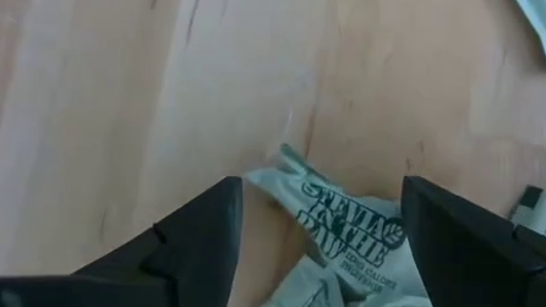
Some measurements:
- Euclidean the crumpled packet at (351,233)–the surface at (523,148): 5.6cm
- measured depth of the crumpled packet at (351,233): 10.5cm
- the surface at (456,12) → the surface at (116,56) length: 10.0cm
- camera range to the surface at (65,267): 11.7cm
